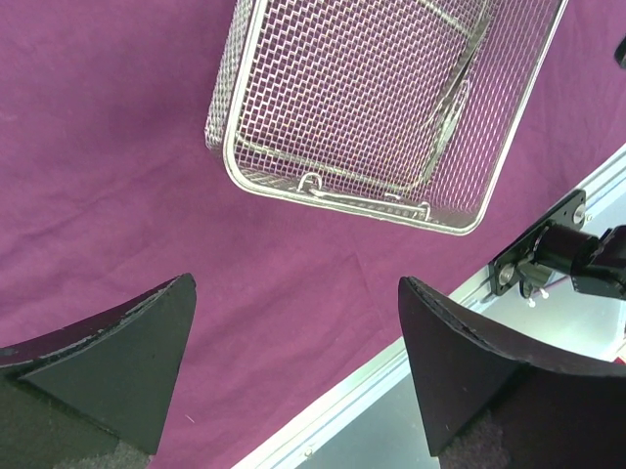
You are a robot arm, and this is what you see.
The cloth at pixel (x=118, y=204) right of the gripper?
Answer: No
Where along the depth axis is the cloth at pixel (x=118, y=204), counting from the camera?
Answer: About 25.5 cm
